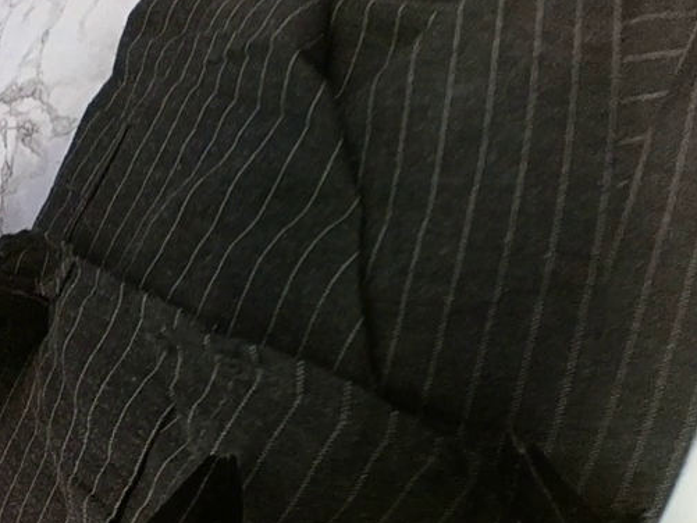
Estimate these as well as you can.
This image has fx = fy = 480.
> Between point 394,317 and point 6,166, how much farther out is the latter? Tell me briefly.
It's 10.6 cm farther away.
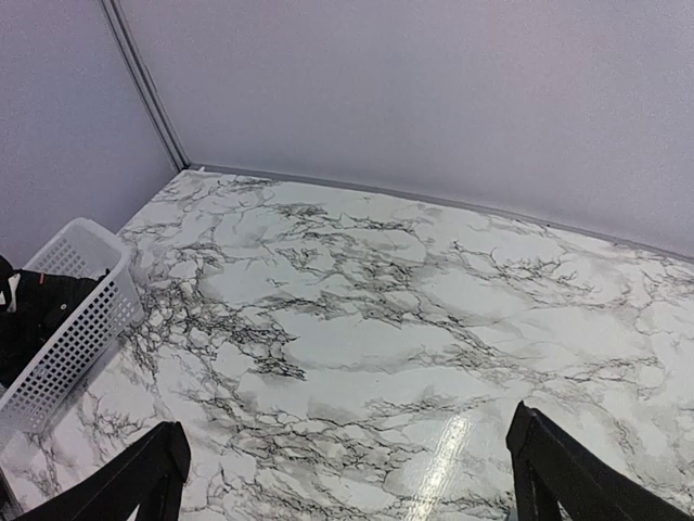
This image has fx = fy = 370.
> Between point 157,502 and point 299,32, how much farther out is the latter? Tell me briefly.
It's 39.2 cm farther away.
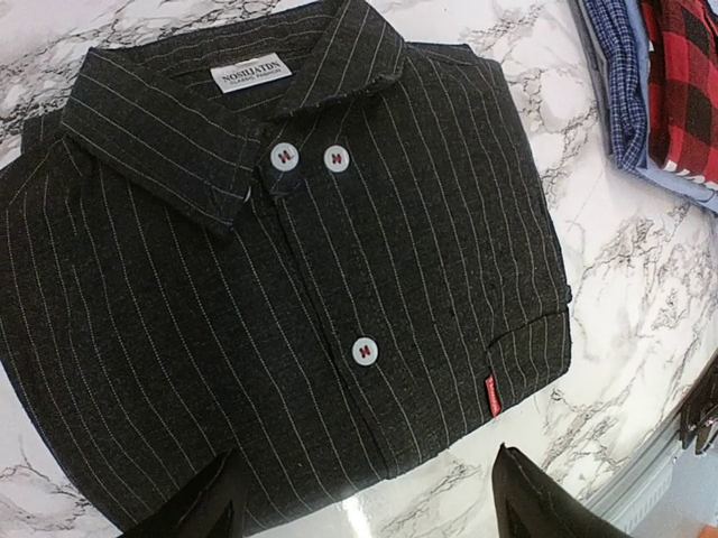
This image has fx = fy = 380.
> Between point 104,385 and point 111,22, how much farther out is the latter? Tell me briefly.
It's 2.6 cm farther away.
